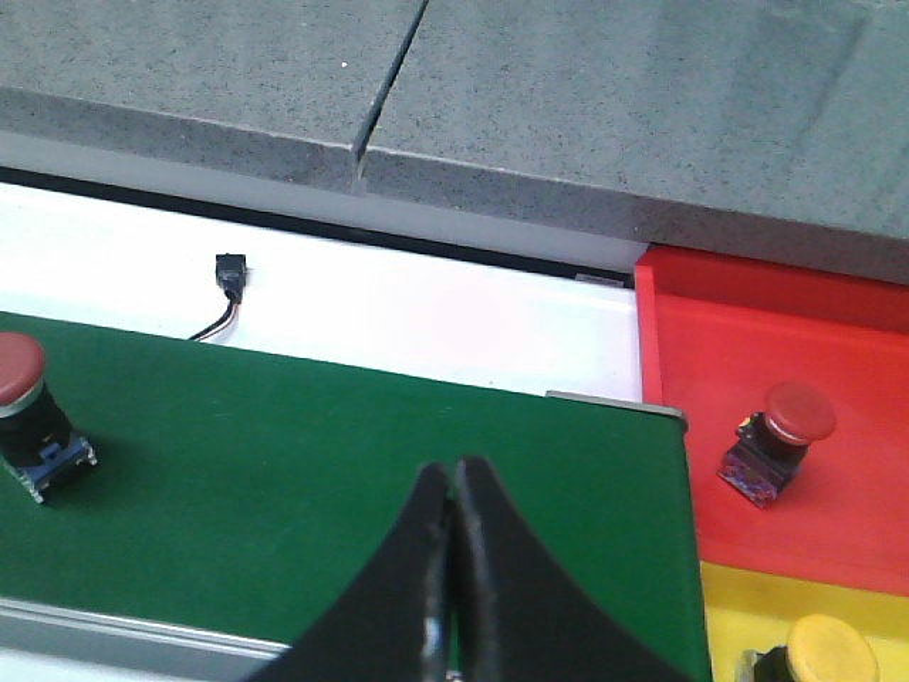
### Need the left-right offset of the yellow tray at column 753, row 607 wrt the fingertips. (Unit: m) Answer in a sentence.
Centering the tool tip on the yellow tray at column 753, row 607 calls for a sideways translation of 0.159 meters right.

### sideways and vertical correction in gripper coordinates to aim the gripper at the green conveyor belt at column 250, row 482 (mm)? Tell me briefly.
Move the gripper 100 millimeters left and 118 millimeters down.

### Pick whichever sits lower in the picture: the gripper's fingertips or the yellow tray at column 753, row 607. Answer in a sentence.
The yellow tray at column 753, row 607 is lower in the picture.

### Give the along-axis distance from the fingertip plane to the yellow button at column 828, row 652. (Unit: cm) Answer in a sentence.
To be level with the yellow button at column 828, row 652, the gripper must still advance 13.4 centimeters.

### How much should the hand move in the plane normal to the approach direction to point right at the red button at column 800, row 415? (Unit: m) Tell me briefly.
You'd move 0.185 meters right and 0.110 meters down.

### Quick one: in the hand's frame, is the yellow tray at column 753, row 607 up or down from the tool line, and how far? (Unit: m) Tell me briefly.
Move 0.205 meters down.

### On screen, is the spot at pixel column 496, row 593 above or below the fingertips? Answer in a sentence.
In the shot, the spot at pixel column 496, row 593 is below the fingertips.

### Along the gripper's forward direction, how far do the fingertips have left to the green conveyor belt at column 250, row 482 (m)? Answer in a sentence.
The forward distance from the fingertips along the approach axis to the green conveyor belt at column 250, row 482 is 0.190 meters.

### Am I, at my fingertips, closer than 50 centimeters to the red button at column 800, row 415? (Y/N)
Y

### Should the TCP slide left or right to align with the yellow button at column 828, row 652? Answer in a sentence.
The side of the gripper that the yellow button at column 828, row 652 is on is the right.

